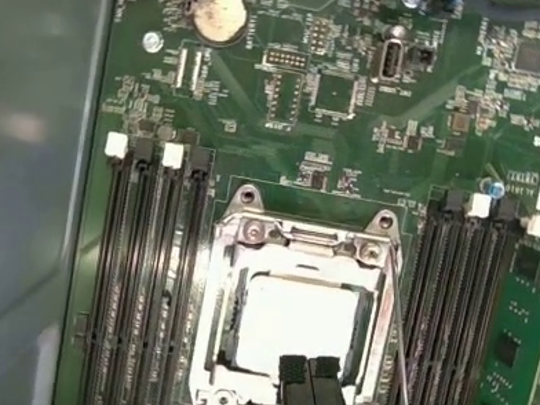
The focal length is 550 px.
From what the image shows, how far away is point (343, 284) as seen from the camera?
0.712 ft

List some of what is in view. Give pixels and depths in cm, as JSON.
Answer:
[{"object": "cpu cover", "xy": [305, 234], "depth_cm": 21.2}, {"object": "green motherboard", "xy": [312, 95], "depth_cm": 21.0}]

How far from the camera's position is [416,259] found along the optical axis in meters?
0.22

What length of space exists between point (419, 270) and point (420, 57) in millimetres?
83

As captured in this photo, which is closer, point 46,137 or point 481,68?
point 46,137

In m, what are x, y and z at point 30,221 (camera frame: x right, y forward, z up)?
(-0.075, 0.172, -0.006)

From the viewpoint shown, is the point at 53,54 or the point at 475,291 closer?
the point at 53,54

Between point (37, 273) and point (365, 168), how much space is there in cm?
12.5

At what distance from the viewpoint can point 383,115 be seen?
0.21 metres

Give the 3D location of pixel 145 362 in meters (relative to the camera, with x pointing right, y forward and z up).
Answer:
(-0.049, 0.221, -0.063)

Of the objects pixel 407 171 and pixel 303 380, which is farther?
pixel 407 171

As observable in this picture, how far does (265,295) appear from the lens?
0.21m

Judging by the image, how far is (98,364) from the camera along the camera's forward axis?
0.22 meters

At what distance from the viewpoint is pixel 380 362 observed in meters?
0.23

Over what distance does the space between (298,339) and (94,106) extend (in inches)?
4.67

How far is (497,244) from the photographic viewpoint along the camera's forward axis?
21.5 cm

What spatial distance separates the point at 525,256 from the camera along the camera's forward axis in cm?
20.4

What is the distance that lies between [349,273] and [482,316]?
0.191ft
